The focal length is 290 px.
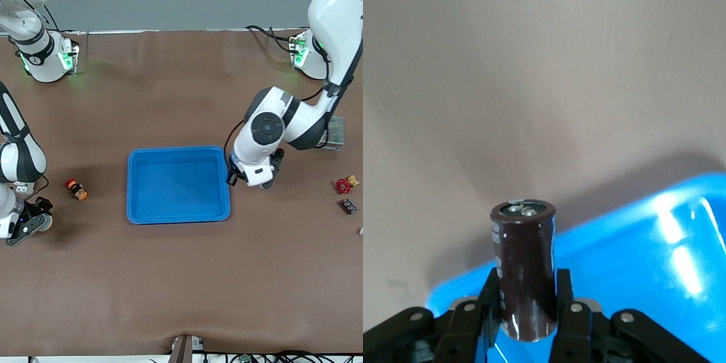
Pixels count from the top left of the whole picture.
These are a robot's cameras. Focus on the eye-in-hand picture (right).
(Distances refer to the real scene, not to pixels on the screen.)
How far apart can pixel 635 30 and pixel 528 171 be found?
12.2cm

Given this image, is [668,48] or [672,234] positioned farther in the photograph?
[672,234]

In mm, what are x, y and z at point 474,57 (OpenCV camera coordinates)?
(-50, -88, 208)

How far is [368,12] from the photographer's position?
209 millimetres

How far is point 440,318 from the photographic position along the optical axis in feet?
0.390

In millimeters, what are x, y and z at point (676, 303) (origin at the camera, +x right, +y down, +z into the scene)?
(107, 99, 234)

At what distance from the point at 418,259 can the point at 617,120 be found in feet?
0.664

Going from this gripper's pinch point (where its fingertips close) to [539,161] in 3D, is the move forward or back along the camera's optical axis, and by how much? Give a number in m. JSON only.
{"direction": "forward", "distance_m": 0.058}

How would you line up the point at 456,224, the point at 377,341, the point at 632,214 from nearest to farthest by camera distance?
1. the point at 377,341
2. the point at 632,214
3. the point at 456,224

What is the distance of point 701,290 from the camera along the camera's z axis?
0.752 feet

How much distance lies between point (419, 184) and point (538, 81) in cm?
12.6

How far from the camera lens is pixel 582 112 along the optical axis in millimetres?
209

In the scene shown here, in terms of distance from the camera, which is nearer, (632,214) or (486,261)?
(632,214)

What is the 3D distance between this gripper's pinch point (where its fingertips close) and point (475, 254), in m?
0.098

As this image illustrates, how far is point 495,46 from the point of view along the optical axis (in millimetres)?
205

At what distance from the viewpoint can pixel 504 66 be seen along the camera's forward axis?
20.7 centimetres

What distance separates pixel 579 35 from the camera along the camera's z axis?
0.646 ft

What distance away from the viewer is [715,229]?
21.6 cm

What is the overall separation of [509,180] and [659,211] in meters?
0.111

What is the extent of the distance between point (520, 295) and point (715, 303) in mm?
186

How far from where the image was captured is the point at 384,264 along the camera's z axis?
26.1 cm

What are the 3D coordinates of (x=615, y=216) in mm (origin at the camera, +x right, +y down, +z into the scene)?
(46, 23, 191)

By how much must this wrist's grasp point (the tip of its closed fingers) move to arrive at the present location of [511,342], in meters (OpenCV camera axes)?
(-0.022, 0.082, 0.100)

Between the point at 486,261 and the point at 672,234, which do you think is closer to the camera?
the point at 672,234

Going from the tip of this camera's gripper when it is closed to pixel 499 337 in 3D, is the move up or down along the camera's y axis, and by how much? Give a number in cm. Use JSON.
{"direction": "down", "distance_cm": 7.8}

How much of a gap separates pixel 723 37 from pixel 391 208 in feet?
0.904

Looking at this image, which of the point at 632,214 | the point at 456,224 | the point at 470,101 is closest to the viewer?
the point at 632,214
